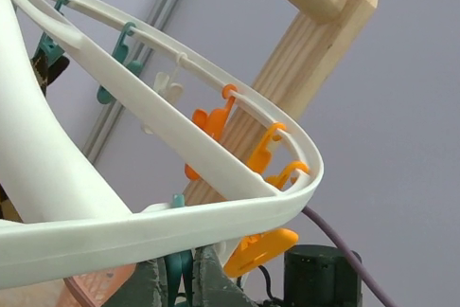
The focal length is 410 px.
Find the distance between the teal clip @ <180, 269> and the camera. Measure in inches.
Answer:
5.0in.
